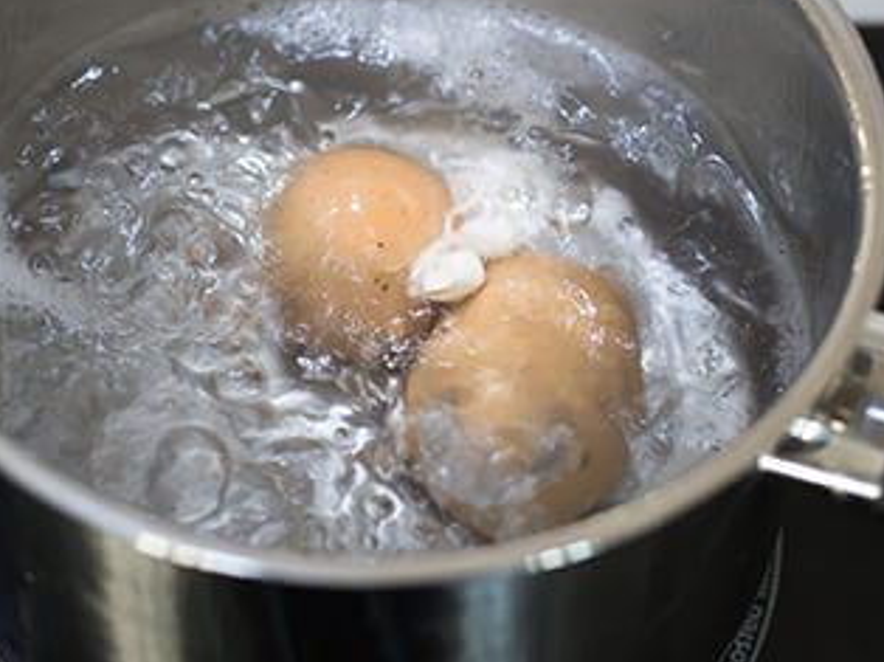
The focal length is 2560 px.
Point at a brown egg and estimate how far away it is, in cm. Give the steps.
Pixel: (525, 398)
Opposite edges: (474, 528), (575, 266)
Span in pixels = sqrt((575 - 474)^2 + (528 - 266)^2) = 281 px
Physical span ≈ 5.0 cm
Depth = focal length * physical span / span in pixels = 2560 * 5.0 / 281 = 45.6 cm
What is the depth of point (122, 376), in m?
0.47
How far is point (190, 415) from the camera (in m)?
0.47
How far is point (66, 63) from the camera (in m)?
0.53
